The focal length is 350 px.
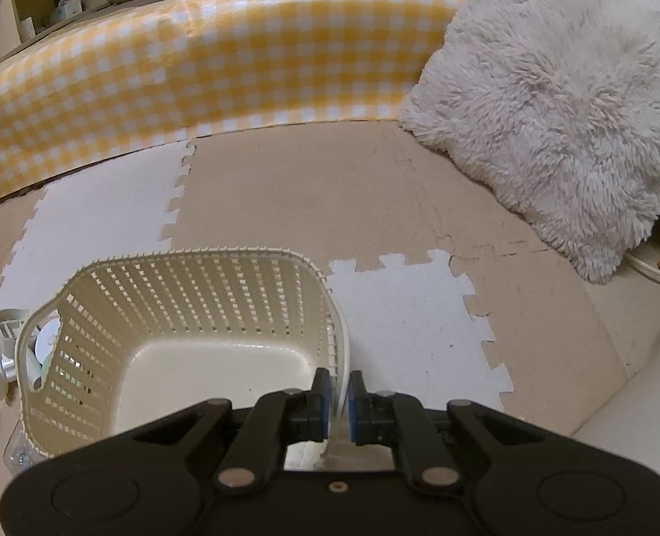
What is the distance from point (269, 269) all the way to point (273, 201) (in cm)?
19.3

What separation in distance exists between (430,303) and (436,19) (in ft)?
1.23

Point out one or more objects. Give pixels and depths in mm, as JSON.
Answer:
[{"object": "fluffy white cushion", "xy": [563, 108], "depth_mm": 253}, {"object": "yellow checked bumper", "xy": [185, 66], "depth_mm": 370}, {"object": "cream lattice basket", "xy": [185, 304], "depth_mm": 227}]

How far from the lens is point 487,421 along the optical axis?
0.07 metres

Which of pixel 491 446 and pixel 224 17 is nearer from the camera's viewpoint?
pixel 491 446

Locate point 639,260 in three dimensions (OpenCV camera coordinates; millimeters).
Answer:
(393, -18, 311)

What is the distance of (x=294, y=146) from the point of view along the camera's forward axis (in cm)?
44.7

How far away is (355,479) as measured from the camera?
0.05 m

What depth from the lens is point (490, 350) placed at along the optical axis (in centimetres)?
25.8

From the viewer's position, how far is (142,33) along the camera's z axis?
1.037ft

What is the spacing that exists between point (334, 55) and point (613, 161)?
35.9cm

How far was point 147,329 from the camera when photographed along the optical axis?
254 millimetres

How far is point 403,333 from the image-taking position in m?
0.27

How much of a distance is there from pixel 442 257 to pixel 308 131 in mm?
279

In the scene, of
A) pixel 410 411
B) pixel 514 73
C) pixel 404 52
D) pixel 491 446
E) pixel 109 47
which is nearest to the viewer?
pixel 491 446

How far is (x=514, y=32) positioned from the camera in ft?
0.88

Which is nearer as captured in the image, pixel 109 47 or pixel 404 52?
pixel 109 47

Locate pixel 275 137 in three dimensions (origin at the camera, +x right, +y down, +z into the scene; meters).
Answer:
(-0.077, -0.185, 0.464)
